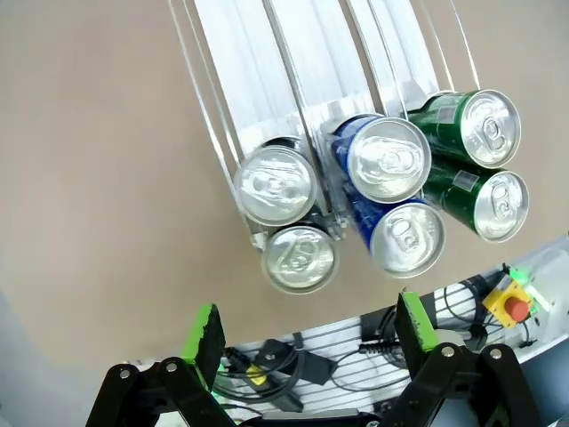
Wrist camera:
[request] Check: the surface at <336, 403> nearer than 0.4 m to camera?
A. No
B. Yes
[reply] A. No
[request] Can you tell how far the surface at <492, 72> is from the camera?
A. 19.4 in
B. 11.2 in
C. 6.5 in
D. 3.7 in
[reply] B. 11.2 in
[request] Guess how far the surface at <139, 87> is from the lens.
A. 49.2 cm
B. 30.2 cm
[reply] B. 30.2 cm
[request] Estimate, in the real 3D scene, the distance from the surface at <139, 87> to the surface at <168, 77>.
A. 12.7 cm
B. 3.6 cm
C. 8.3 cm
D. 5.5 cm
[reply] B. 3.6 cm
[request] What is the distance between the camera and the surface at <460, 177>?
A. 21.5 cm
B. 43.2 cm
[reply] A. 21.5 cm
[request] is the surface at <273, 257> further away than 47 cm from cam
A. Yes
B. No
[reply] B. No
